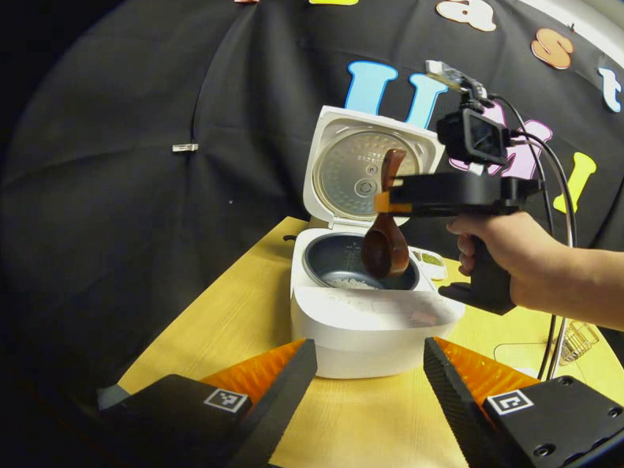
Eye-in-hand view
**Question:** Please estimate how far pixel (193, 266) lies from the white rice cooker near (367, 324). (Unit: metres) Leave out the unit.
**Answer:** 0.937

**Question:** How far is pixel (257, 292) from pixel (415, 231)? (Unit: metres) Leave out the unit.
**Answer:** 0.596

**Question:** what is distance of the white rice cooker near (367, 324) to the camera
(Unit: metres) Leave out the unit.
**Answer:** 0.250

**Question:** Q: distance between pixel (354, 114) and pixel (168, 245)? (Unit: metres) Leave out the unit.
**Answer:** 0.836

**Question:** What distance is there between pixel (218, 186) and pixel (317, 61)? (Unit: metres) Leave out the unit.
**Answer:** 0.608

